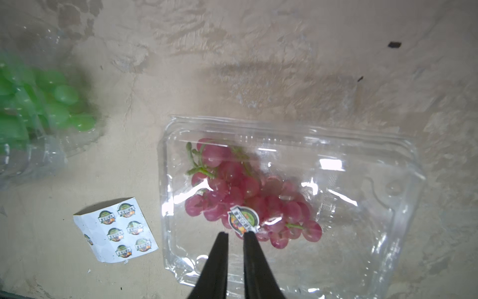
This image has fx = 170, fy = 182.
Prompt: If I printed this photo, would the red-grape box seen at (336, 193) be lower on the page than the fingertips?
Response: No

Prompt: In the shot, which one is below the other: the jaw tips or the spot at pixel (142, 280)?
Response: The spot at pixel (142, 280)

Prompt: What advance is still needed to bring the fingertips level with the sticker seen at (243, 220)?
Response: Around 0.049 m

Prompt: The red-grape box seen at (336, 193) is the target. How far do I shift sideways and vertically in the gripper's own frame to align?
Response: 0.102 m right and 0.029 m down

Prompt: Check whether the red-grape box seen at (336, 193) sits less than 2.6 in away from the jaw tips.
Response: No

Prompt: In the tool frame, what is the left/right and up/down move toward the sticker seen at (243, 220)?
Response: 0.006 m right and 0.037 m down

